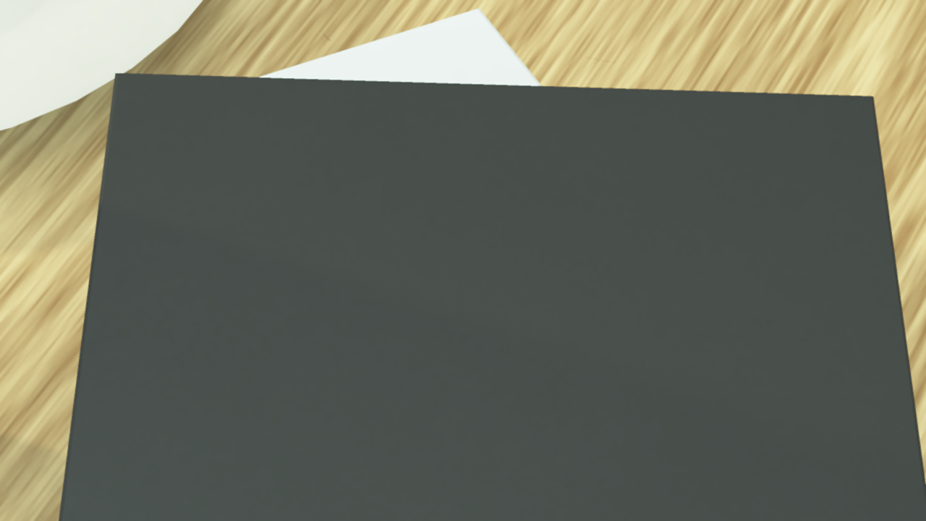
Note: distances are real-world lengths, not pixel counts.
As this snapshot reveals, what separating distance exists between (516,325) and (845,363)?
68 millimetres

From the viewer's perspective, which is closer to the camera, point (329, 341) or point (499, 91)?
point (329, 341)

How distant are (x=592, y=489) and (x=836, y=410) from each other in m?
0.055

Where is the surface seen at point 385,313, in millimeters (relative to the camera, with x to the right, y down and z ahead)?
(-16, 11, 651)

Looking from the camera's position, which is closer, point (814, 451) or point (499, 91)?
point (814, 451)

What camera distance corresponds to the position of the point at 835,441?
630mm

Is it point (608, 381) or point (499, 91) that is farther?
point (499, 91)

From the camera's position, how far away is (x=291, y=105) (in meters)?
0.696

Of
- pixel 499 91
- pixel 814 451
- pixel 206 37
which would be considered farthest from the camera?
pixel 206 37

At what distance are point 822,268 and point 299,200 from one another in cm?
11.3

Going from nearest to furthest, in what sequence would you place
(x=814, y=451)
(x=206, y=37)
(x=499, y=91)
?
(x=814, y=451), (x=499, y=91), (x=206, y=37)

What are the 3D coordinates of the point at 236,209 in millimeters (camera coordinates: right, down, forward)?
(-49, -11, 671)

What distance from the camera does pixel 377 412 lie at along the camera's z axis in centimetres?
63.1

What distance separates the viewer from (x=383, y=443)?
2.050 ft

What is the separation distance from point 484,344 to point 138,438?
0.075 metres

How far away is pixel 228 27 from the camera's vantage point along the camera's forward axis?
847mm

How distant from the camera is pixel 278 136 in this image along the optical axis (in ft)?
2.259

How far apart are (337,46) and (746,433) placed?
24.9 centimetres

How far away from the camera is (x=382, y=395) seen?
63.4cm

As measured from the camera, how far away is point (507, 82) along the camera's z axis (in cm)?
75.8

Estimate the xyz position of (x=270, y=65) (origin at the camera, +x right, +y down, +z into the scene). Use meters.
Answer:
(-0.051, -0.052, 0.836)

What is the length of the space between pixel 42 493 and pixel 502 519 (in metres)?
0.155

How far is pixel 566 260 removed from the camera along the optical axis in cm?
66.4
